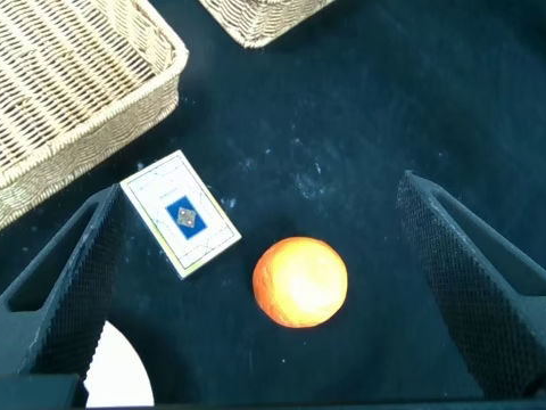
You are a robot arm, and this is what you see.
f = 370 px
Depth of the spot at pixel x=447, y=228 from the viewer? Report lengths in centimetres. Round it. 10
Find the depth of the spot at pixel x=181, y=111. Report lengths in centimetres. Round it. 35
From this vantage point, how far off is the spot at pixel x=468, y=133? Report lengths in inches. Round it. 18
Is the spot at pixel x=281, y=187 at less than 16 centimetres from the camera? No
